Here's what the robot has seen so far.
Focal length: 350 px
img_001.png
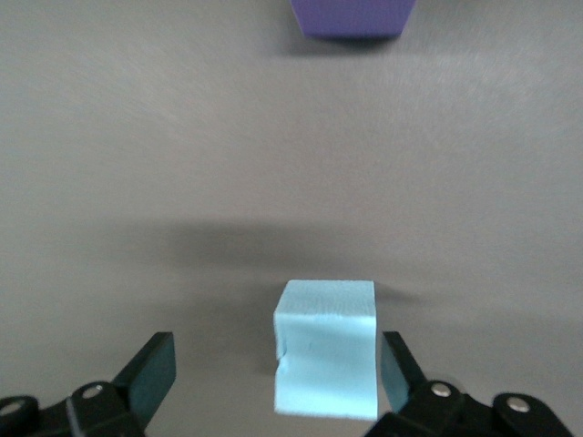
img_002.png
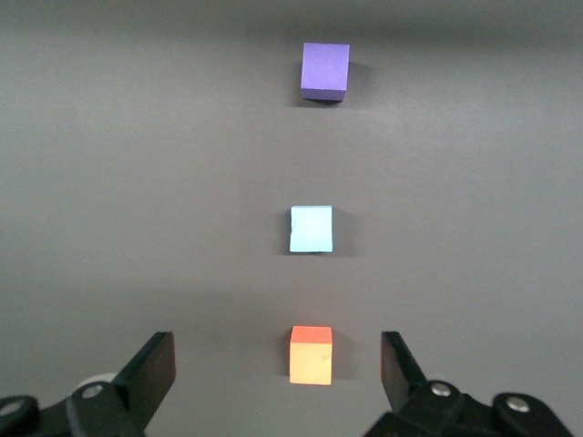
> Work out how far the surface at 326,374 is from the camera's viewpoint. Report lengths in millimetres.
505mm
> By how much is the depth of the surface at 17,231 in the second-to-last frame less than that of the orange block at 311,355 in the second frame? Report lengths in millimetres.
226mm
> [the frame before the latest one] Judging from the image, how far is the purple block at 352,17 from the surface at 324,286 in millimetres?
161mm
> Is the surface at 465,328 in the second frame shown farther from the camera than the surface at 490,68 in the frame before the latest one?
yes
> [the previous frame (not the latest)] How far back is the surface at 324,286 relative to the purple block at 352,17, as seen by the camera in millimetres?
48mm
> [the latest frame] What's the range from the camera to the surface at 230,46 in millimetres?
526mm
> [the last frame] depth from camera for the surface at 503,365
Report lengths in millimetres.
542mm
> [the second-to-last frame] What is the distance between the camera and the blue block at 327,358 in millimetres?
188mm
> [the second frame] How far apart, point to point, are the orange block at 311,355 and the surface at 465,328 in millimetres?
243mm
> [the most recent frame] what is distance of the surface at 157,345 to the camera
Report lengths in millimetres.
137mm
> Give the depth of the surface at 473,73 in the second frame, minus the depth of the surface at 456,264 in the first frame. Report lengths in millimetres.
273mm
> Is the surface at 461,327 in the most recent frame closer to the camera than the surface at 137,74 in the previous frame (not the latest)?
no
